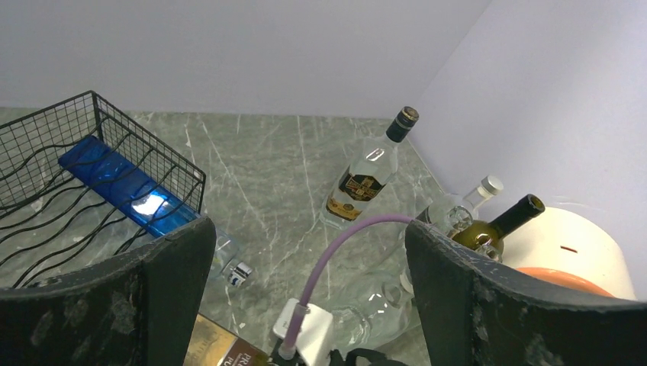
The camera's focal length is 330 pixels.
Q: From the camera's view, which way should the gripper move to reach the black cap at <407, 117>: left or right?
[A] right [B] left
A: A
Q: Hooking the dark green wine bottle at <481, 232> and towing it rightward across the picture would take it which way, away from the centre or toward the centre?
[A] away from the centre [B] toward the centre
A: A
